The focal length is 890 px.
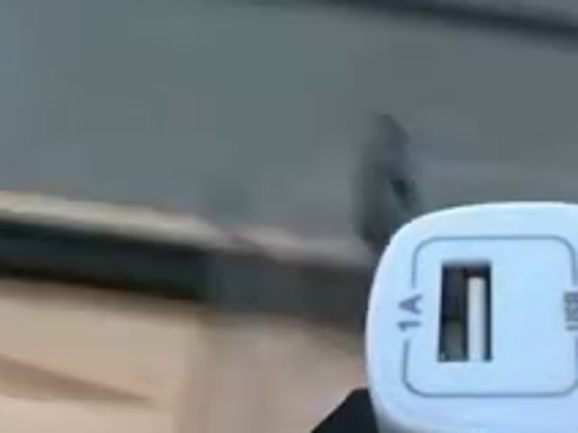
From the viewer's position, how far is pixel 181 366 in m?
0.36

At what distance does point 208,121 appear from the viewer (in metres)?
1.85

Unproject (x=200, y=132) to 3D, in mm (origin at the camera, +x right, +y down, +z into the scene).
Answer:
(-166, -165, 1825)

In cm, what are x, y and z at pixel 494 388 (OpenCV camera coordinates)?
(1.9, 1.6, 7.9)

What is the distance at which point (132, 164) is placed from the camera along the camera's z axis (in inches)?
69.28

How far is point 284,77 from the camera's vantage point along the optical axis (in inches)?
76.86

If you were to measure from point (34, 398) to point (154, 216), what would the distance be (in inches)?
3.72

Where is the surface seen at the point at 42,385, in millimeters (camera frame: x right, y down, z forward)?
(-93, 66, 356)

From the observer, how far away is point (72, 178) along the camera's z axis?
1.73 meters

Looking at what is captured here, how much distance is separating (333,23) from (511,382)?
206.2cm

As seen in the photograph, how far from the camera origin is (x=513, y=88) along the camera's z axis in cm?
194.9

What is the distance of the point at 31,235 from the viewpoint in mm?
389

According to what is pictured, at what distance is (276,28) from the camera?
81.17 inches

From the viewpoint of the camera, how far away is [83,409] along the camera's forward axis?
0.35m
